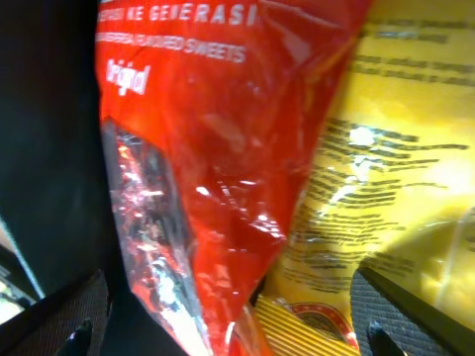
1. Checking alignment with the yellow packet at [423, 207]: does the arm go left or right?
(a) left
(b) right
(b)
